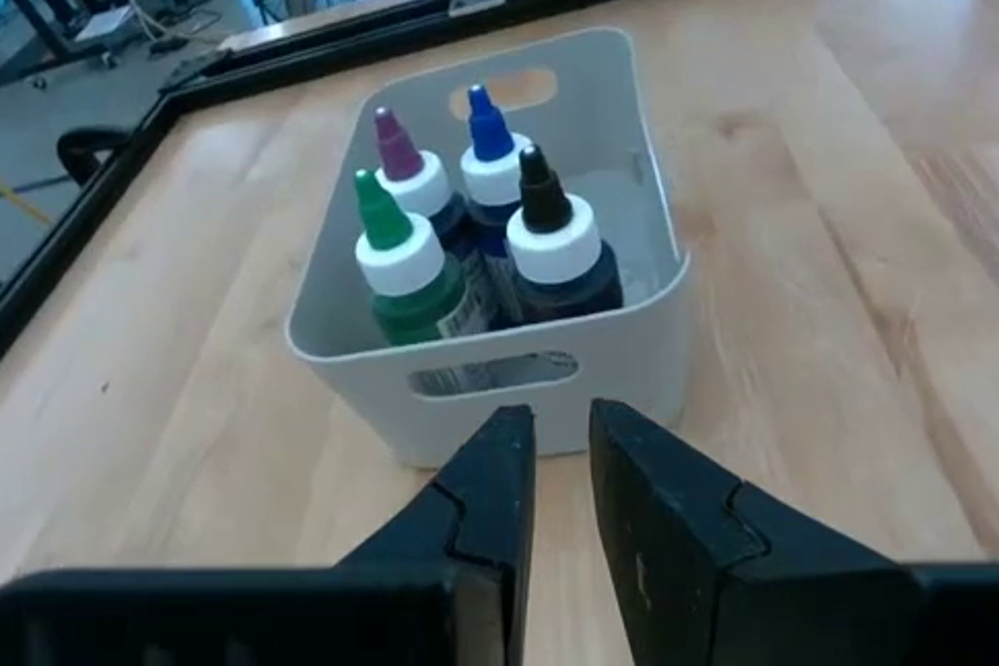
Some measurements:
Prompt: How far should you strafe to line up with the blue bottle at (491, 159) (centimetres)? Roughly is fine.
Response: From here, 1 centimetre left.

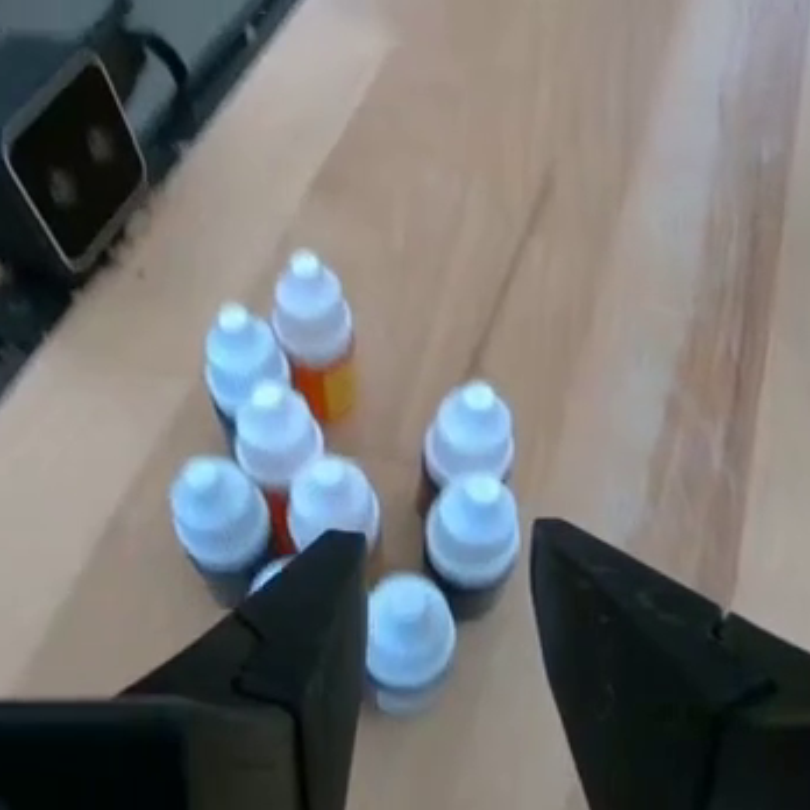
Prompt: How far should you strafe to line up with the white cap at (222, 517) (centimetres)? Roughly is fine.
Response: From here, 4 centimetres left.

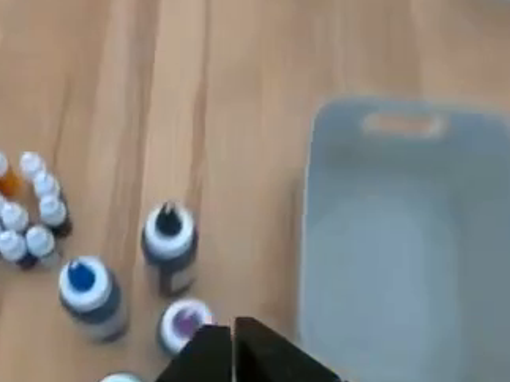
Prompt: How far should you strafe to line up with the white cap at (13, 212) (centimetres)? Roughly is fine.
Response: From here, 13 centimetres left.

